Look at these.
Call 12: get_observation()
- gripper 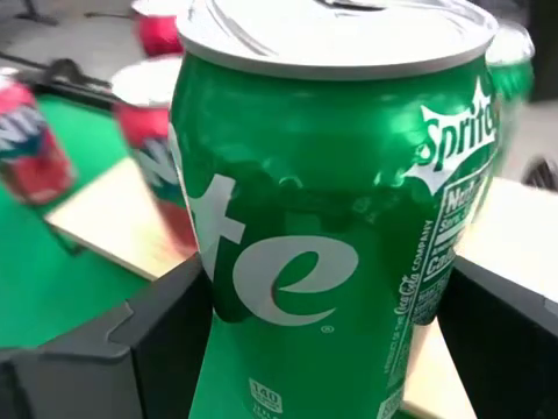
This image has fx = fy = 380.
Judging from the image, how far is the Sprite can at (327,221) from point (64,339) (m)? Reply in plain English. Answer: Between the Sprite can at (327,221) and point (64,339), the distance is 0.046 m.
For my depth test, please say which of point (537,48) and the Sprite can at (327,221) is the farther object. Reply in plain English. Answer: Ranking point (537,48) and the Sprite can at (327,221) by depth, the farther comes out as point (537,48).
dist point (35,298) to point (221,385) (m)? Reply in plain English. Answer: Point (35,298) and point (221,385) are 0.183 m apart.
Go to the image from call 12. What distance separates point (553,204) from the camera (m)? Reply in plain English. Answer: The depth of point (553,204) is 0.270 m.
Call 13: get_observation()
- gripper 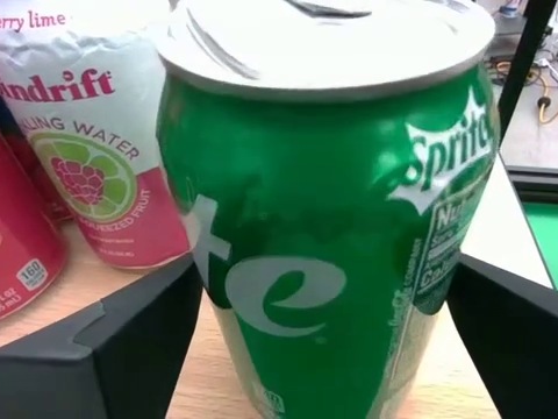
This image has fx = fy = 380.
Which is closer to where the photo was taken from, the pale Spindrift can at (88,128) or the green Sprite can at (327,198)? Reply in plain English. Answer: In this photo, of the pale Spindrift can at (88,128) and the green Sprite can at (327,198), the one closer to the camera is the green Sprite can.
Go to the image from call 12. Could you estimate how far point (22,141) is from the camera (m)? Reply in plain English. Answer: From where the picture was taken, point (22,141) is about 0.362 m away.
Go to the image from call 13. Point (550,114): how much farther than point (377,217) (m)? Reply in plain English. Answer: The front-to-back separation from point (377,217) back to point (550,114) is 1.867 m.
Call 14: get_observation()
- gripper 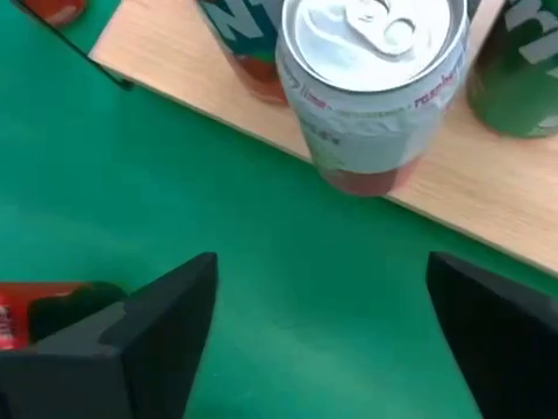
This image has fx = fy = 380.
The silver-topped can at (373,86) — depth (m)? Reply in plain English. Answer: The image puts the silver-topped can at (373,86) at a depth of 0.110 m.
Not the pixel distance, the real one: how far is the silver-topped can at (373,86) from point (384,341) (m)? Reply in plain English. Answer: Between the silver-topped can at (373,86) and point (384,341), the distance is 0.192 m.
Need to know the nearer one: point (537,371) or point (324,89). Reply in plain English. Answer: Depth-wise, of point (537,371) and point (324,89), the nearer is point (537,371).
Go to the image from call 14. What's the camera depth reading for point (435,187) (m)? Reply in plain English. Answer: Point (435,187) is at a depth of 0.214 m.
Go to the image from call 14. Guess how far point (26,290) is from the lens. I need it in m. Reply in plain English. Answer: The camera is separated from point (26,290) by 0.204 m.
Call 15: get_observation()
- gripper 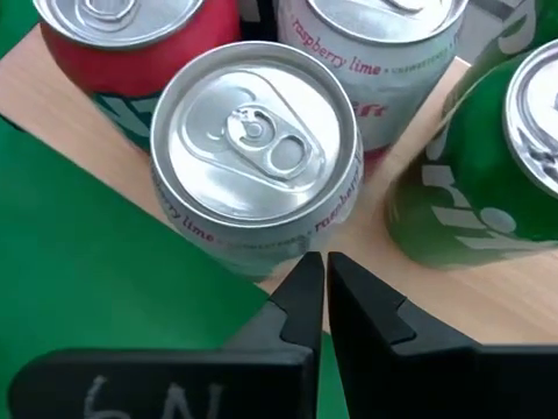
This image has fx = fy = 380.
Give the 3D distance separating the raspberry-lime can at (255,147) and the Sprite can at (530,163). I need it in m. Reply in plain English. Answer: Between the raspberry-lime can at (255,147) and the Sprite can at (530,163), the distance is 0.073 m.
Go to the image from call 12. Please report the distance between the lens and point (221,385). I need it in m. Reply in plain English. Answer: The range from the camera to point (221,385) is 0.252 m.
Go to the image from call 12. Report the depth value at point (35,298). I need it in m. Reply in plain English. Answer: The image puts point (35,298) at a depth of 0.322 m.
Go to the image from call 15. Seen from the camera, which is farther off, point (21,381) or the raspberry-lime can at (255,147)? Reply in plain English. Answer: Of point (21,381) and the raspberry-lime can at (255,147), the one with the larger depth is the raspberry-lime can at (255,147).
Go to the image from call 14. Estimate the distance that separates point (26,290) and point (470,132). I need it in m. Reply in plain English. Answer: The vector from point (26,290) to point (470,132) has a length of 0.261 m.
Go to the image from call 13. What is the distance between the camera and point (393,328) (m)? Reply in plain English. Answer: From the lens, point (393,328) is about 0.080 m away.
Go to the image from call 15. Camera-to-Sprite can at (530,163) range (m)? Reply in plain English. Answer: The depth of the Sprite can at (530,163) is 0.096 m.
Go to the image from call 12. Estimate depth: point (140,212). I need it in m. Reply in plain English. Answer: Point (140,212) has a depth from the camera of 0.317 m.
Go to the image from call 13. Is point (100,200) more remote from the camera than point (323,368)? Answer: yes
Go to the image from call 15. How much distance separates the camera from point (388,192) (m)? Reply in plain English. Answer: Measured from the camera, point (388,192) is 0.205 m away.
